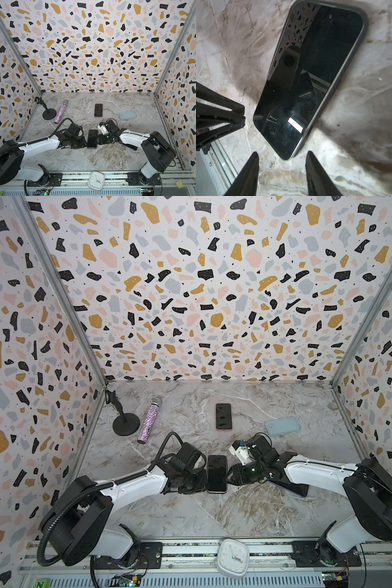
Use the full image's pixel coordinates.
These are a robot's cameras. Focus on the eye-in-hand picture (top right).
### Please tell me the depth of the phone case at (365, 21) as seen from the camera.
It's roughly 0.087 meters from the lens.

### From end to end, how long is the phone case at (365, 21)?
Around 0.152 meters, longest side.

